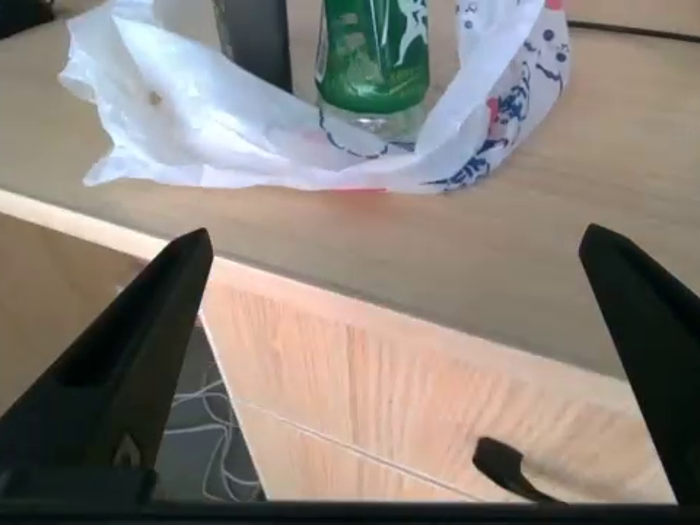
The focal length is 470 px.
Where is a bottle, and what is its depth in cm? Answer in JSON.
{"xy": [371, 72], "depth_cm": 27.1}
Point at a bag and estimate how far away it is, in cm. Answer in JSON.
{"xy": [209, 130], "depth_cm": 22.8}
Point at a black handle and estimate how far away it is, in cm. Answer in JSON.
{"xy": [498, 458], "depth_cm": 23.4}
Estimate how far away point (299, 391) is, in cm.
29.7
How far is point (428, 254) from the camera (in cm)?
21.3
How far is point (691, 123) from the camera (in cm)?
30.4
